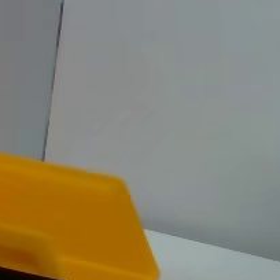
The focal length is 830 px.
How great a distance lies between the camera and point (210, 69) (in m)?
0.82

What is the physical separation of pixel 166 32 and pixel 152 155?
0.410 ft

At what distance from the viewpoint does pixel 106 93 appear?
845mm

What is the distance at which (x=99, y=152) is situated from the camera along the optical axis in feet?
2.81

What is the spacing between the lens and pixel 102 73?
84.2 cm

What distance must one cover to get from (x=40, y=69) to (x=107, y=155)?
112mm

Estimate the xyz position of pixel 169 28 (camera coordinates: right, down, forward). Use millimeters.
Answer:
(29, -110, 819)

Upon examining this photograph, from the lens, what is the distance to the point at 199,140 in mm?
831

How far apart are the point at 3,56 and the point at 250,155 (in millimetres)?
258

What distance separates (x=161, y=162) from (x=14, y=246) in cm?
43.3

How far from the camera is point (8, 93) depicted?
767mm

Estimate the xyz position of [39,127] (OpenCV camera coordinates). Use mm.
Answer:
(-101, -13, 844)

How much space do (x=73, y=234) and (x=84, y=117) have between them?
31.7cm

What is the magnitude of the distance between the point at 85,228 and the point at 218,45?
324mm

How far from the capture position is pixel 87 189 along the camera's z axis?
54.1cm

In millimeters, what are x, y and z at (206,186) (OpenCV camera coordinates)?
(67, 46, 837)

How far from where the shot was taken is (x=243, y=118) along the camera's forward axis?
81.7 cm

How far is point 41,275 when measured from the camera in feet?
1.39
